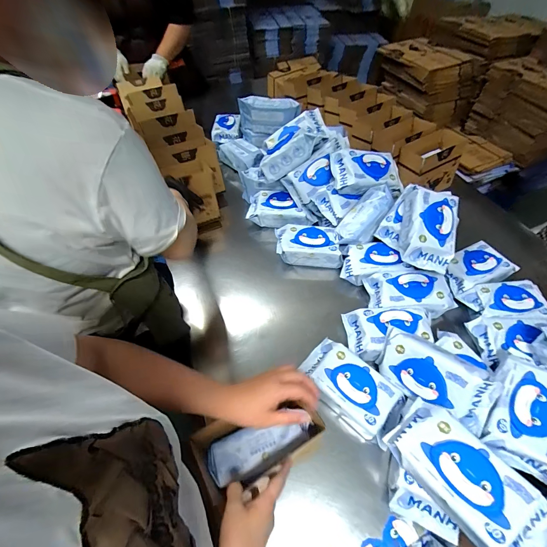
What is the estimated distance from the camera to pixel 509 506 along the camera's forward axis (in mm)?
389

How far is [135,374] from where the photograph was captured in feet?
1.28

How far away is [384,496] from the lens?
53.9cm

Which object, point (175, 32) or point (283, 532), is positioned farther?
point (175, 32)

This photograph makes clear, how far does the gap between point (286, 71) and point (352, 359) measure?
1191 millimetres

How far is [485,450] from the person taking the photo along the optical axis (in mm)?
441

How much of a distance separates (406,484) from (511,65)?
135.4 centimetres

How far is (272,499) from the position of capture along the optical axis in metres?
0.39

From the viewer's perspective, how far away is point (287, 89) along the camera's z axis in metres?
1.23

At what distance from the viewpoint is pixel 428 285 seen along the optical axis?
0.70m

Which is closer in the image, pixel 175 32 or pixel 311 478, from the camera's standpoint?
pixel 311 478

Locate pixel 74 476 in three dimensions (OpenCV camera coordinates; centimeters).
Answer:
(-13.5, 13.7, 19.6)

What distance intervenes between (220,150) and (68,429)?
1.02 meters

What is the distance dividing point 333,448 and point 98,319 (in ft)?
1.69

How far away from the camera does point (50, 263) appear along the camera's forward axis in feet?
1.24

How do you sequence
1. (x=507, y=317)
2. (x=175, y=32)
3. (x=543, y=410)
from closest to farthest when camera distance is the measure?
1. (x=543, y=410)
2. (x=507, y=317)
3. (x=175, y=32)

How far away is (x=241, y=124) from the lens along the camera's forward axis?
106.0cm

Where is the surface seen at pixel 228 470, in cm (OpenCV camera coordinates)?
(-7.2, 31.5, 46.1)

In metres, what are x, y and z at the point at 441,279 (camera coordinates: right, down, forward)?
(0.415, 0.014, 0.710)

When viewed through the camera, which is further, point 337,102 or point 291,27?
point 291,27

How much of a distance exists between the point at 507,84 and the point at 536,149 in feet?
0.83

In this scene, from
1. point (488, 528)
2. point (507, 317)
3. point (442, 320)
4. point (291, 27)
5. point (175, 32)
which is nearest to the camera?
point (488, 528)

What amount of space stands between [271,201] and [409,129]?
0.56m
